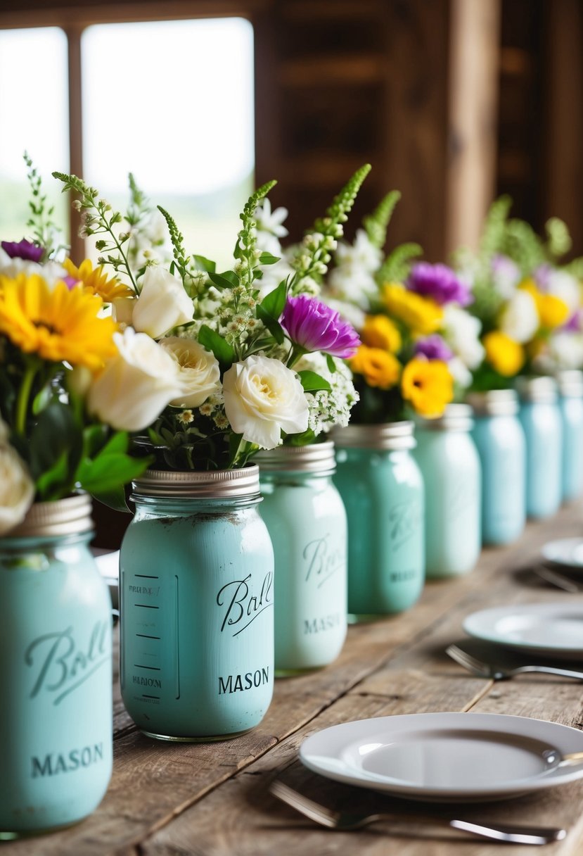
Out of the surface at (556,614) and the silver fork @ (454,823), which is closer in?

the silver fork @ (454,823)

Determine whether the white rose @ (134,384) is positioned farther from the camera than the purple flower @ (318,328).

no

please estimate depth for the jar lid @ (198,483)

1103 mm

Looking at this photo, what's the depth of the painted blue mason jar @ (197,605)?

1101 mm

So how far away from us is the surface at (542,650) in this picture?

1336 mm

